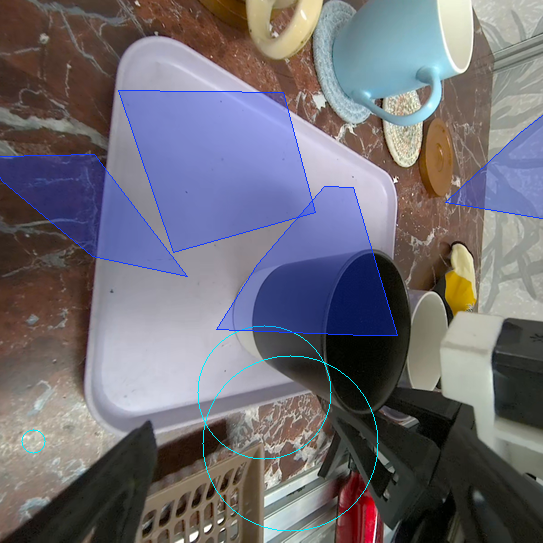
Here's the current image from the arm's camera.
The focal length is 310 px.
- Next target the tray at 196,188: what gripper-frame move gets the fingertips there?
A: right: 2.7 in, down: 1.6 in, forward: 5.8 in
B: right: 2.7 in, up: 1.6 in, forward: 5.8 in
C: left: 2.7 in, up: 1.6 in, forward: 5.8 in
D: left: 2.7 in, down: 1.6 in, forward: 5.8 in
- C
